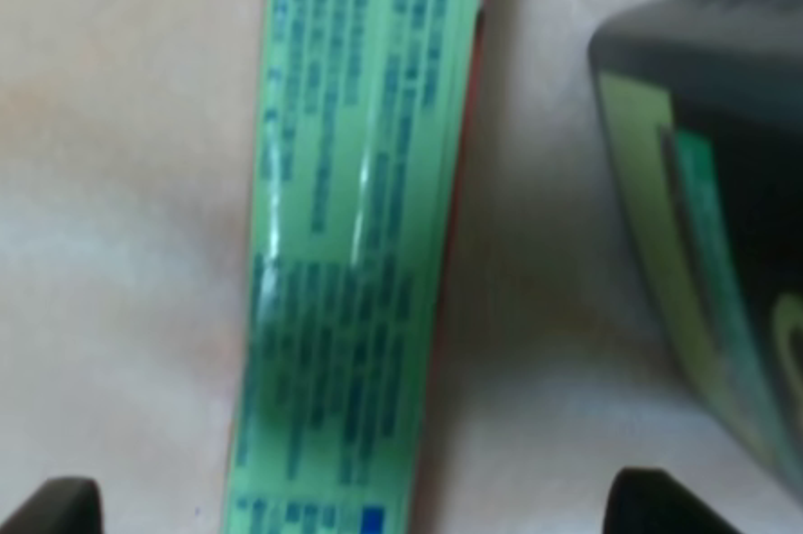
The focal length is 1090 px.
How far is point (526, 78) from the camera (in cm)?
16.4
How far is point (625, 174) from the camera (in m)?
0.16
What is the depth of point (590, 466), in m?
0.18
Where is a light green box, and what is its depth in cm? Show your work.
Location: (359, 208)
Endpoints: (249, 281), (437, 298)
Size in pixels = √((437 − 249)² + (298 − 281)²) = 189 px
True size ≈ 2.7 cm
Depth = focal length × true size ÷ size in pixels = 1090 × 2.7 ÷ 189 = 15.6 cm
